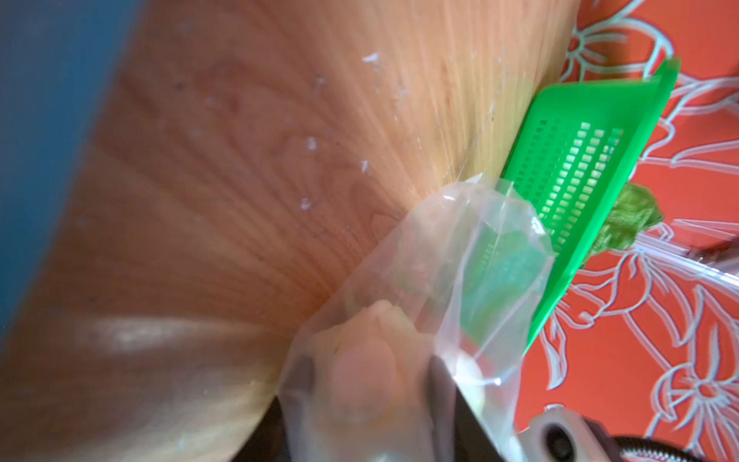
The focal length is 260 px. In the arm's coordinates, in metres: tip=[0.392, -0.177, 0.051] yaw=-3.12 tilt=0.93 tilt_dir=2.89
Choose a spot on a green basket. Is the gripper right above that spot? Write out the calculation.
Green basket: pixel (589, 126)
Spot straight below the gripper: (314, 319)
Gap right in the image ≈ 0.281 m
Gap up in the image ≈ 0.011 m
Image right, in the arm's axes = (cos(yaw), sin(yaw)) = (cos(-3.12), sin(-3.12)) = (-1.000, -0.022)
Image up, in the arm's axes = (-sin(yaw), cos(yaw)) = (0.022, -1.000)
Move = gap right × image right + gap up × image up = 0.281 × (-1.000, -0.022) + 0.011 × (0.022, -1.000) = (-0.281, -0.017) m
Goal = tip + move = (0.392, -0.177) + (-0.281, -0.017) = (0.111, -0.194) m
Length of the move = √((-0.281)² + (-0.017)²) = 0.282 m
Lined up (within 0.02 m)? 0.282 ≥ 0.02, so no
